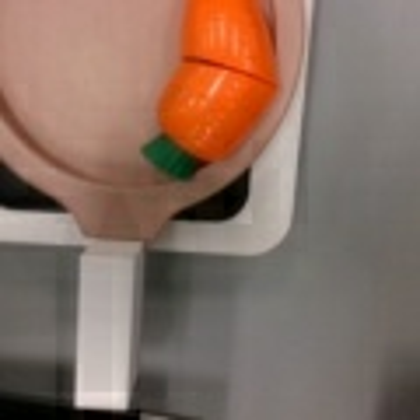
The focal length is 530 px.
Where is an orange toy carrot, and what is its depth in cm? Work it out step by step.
Location: (218, 89)
Endpoints: (174, 77), (268, 106)
Size in pixels = √((268 - 174)² + (106 - 77)²) = 98 px
Real size ≈ 3.4 cm
Distance from the camera = focal length × real size / size in pixels = 530 × 3.4 / 98 = 18.4 cm
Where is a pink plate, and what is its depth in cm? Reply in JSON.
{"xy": [78, 106], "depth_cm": 21.8}
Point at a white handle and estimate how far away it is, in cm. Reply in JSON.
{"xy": [106, 323], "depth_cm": 19.3}
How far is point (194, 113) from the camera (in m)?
0.182
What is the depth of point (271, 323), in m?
0.274
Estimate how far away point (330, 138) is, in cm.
25.9
